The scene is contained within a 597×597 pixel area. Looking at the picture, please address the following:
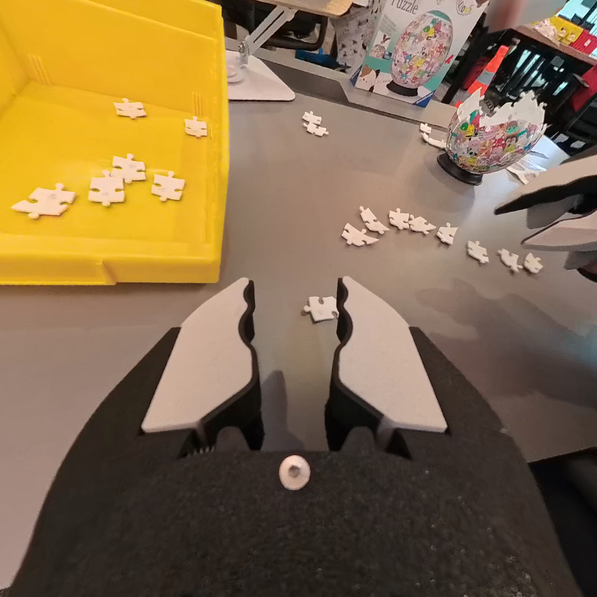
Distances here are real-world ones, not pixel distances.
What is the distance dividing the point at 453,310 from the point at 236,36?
2.093 meters

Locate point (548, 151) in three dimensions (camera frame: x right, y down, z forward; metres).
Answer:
(0.669, -0.392, 0.670)

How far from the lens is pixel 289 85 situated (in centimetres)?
45.9

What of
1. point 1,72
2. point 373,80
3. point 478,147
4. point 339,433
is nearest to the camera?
point 339,433

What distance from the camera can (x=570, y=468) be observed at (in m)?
0.200

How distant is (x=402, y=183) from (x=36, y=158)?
419 millimetres

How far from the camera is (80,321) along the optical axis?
0.540ft

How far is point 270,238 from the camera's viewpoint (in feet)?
0.814

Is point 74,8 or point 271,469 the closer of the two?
point 271,469

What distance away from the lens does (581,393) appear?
24.4 cm

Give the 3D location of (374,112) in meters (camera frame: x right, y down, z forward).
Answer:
(0.152, -0.372, 0.500)

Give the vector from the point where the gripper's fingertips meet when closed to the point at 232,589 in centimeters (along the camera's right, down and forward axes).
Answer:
(-0.8, 5.2, -10.7)

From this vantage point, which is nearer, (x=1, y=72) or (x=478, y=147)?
(x=1, y=72)

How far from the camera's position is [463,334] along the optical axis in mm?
247

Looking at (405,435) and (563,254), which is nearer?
(405,435)

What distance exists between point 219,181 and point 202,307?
0.071 metres

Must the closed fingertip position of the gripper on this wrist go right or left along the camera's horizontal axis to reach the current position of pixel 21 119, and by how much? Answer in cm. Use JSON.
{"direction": "left", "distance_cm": 26.4}

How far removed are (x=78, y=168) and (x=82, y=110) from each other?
0.101 meters

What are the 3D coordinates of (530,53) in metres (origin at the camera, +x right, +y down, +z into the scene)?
(3.200, -3.372, 3.454)

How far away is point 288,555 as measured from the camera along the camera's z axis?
39 mm

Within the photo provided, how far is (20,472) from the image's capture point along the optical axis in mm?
123

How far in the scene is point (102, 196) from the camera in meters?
0.214

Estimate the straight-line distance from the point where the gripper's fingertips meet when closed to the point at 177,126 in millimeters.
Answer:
288

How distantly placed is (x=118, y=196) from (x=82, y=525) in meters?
0.246

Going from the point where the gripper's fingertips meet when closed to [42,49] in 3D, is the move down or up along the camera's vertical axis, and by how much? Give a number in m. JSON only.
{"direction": "up", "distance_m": 0.245}

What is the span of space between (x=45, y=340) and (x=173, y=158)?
210mm

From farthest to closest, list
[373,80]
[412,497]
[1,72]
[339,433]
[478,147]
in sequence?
[373,80] > [478,147] > [1,72] > [339,433] > [412,497]
